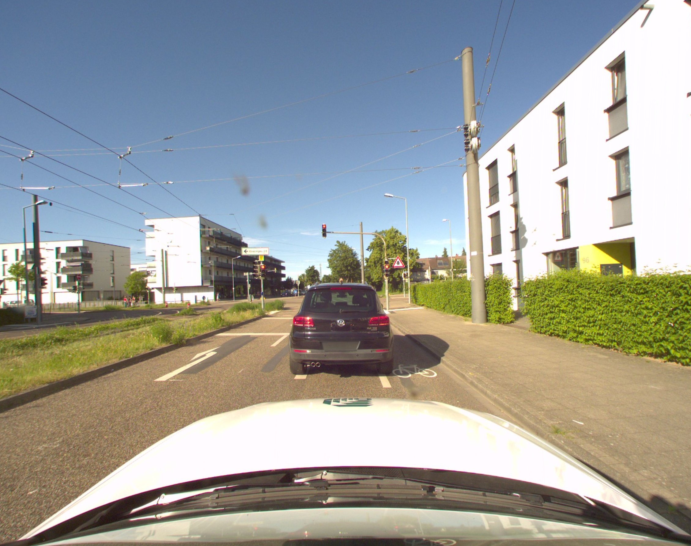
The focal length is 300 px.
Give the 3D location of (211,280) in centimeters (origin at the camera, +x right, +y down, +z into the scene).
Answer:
(-2584, 148, 5688)

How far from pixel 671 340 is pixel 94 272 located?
264 feet

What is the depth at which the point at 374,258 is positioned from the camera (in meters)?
48.9

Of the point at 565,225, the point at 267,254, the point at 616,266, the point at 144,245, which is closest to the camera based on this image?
the point at 616,266

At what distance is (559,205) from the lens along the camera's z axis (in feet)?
39.9

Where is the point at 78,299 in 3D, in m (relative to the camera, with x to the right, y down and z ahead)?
(-53.09, 5.19, 58.34)

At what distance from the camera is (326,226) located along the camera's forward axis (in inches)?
776

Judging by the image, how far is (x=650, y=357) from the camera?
5.30 metres

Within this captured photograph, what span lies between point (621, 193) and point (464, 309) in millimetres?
6418

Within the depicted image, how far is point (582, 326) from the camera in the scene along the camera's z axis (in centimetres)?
666

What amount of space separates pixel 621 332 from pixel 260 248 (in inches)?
706

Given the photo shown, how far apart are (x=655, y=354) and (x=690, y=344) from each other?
1.01 meters

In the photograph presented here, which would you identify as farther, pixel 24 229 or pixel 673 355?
pixel 24 229

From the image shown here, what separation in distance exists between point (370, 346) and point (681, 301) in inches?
190

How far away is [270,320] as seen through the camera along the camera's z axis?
14845 mm

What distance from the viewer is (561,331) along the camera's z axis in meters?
7.29

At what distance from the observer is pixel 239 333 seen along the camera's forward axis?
405 inches

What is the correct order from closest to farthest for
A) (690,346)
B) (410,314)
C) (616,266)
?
(690,346) → (616,266) → (410,314)

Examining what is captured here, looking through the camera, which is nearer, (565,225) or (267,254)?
(565,225)

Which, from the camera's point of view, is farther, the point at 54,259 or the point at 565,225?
the point at 54,259

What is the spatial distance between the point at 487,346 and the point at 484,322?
419 cm

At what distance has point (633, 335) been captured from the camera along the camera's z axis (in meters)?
5.49

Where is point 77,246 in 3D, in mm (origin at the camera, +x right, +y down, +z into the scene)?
(-53178, -5197, 58782)
